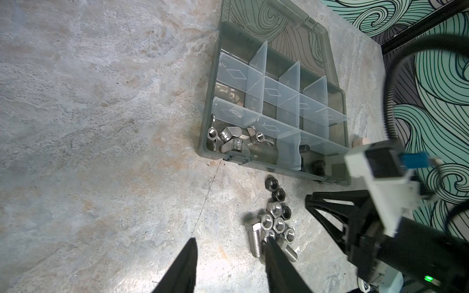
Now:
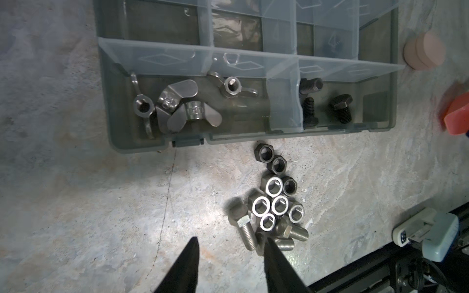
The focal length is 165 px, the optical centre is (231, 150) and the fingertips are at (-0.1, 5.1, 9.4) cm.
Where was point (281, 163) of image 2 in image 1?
[282, 194]
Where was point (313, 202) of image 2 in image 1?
[300, 232]
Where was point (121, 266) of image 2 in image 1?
[161, 244]
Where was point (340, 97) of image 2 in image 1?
[318, 161]
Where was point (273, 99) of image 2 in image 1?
[280, 150]
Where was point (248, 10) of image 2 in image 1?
[270, 101]
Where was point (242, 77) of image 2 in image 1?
[264, 134]
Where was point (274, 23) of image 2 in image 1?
[285, 111]
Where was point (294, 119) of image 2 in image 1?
[295, 162]
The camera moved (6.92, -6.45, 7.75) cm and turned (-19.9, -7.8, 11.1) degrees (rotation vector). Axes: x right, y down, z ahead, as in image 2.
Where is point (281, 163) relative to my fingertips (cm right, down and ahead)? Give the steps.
Same point in image 1: (282, 194)
Lens distortion: small, but non-square pixels can throw off triangulation
Depth ≈ 20.2 cm
Right of the camera = (x - centre x) * depth / focal length = (281 - 231) * 20.2 / 165 = 6.1 cm
Down from the camera = (y - centre y) * depth / focal length = (163 - 150) * 20.2 / 165 = 1.6 cm
From the fingertips = (right, down, depth) - fingertips = (6.1, 1.6, 20.2) - (-0.1, 5.1, 9.4) = (6.2, -3.5, 10.8) cm
Is that point where the fingertips would close? no
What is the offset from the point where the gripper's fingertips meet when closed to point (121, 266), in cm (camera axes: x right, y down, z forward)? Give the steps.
Same point in image 1: (161, 244)
Lens distortion: small
With the camera's turn undone = (161, 244) rotated by (19.9, 7.8, -11.1) degrees = (204, 184)
Shift in x = 204 - 121 = 83 px
Pixels from centre = 204 - 231 = -27 px
Depth = (focal length * move right - pixels from centre * move ahead) / shift = (165 * 6.92 - (-27) * 7.75) / 83 = (1141.8 - (-209.25)) / 83 = 1351.05 / 83 = 16.3 cm
Right of the camera ≈ -10.9 cm
Down from the camera ≈ 10.7 cm
From the fingertips = (right, down, depth) - fingertips = (-10.9, 10.7, 16.3) - (-0.1, 5.1, 9.4) = (-10.8, 5.6, 6.9) cm
Is that point where the fingertips would close? no
